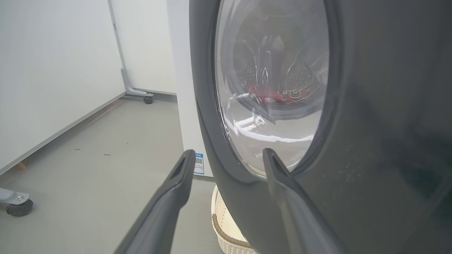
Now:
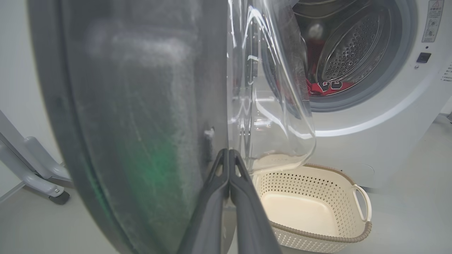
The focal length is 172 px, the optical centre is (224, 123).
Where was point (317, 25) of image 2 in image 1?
[279, 37]
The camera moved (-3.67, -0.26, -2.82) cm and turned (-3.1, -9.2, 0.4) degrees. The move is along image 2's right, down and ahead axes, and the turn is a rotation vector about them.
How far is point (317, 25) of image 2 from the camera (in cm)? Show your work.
Match in image 1: (279, 37)
Lens distortion: small
Without the rotation = (279, 37) rotated by (3.1, 9.2, -0.4) degrees = (313, 18)
Shift in y = 18 - 25 = -7 px, too small to triangulate
Estimated depth ≈ 62.8 cm
